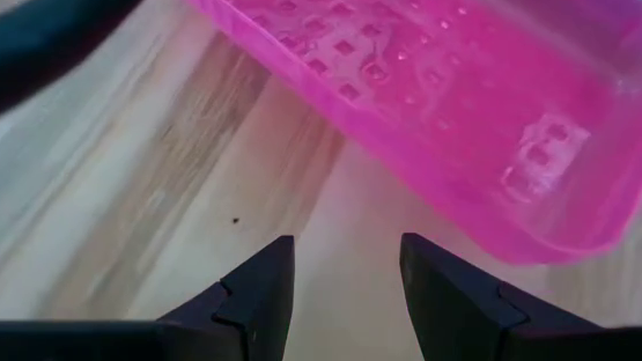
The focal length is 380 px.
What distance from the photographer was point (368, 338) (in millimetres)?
131

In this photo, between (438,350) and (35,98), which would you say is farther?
(35,98)

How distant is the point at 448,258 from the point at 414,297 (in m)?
0.01

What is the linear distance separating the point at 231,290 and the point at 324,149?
0.10 metres

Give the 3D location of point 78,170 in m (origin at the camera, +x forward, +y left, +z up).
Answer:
(0.153, 0.101, 0.004)

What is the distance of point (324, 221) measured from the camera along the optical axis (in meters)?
0.15

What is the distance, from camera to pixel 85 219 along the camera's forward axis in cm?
14.5

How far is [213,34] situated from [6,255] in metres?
0.13

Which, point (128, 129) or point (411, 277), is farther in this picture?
point (128, 129)

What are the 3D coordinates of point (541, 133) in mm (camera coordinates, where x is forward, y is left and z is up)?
(154, -91, 19)

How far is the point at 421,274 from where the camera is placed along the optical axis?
3.45 inches

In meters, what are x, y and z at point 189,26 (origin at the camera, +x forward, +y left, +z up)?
(0.185, 0.065, 0.076)

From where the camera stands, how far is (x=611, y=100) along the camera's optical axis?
163mm

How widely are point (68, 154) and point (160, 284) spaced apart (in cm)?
7.1

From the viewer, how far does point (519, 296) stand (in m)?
0.07

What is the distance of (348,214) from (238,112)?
0.218 ft

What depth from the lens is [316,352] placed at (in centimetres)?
12.9

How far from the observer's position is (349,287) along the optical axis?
13.8 centimetres

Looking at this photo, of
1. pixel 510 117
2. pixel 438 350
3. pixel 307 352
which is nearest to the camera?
pixel 438 350

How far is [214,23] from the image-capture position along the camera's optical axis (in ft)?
0.61

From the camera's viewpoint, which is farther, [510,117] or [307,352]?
[510,117]

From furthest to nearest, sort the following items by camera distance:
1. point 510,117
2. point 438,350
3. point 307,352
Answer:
point 510,117 → point 307,352 → point 438,350

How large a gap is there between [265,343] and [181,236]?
0.280 feet
